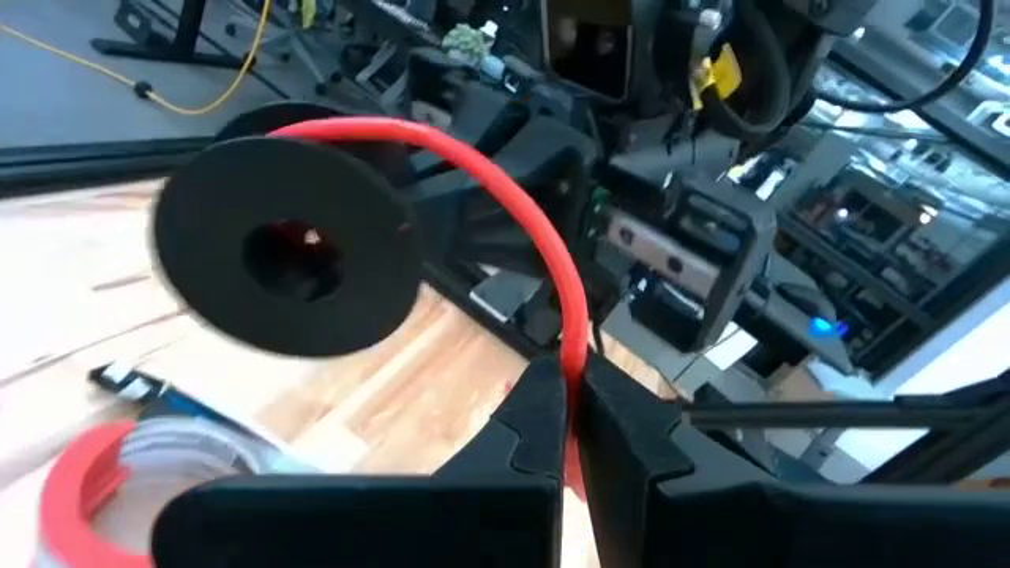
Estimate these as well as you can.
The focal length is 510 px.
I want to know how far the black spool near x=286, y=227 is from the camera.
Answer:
Along the camera's viewing axis, the black spool near x=286, y=227 is 12.9 cm out.
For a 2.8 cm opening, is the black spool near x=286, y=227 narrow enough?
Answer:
No.
